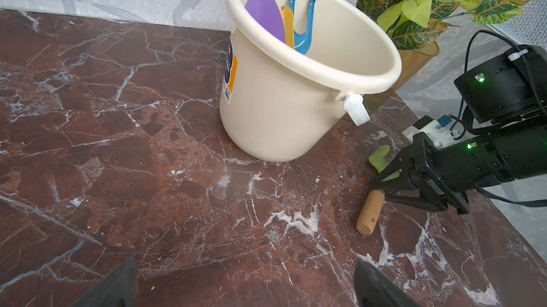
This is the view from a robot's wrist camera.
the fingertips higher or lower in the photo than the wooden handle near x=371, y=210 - Lower.
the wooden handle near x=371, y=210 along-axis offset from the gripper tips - 0.196 m.
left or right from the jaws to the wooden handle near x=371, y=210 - Right.
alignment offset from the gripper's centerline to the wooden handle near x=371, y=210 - Right: 0.193 m / down: 0.142 m.
